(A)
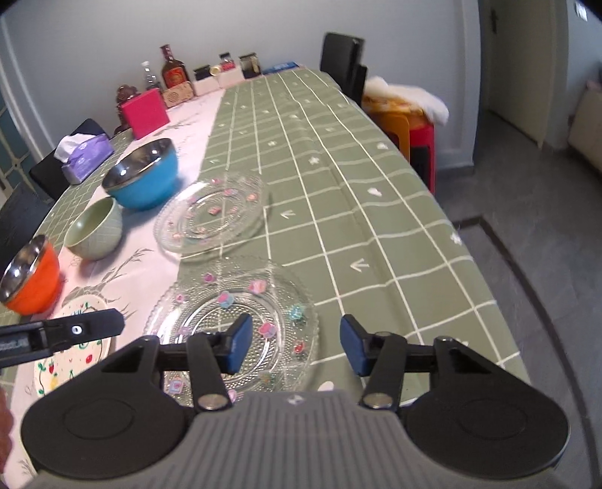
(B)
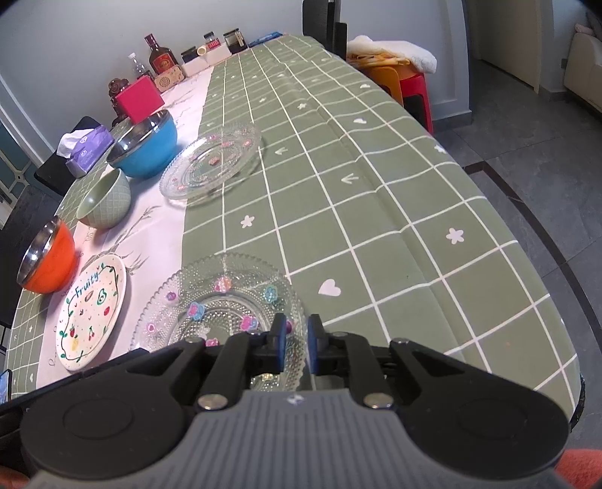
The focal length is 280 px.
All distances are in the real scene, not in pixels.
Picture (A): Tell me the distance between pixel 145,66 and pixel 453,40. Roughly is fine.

~1375mm

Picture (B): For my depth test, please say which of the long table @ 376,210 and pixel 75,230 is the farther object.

That would be pixel 75,230.

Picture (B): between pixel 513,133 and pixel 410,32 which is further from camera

Pixel 513,133 lies farther out.

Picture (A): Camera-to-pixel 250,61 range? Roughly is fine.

891mm from the camera.

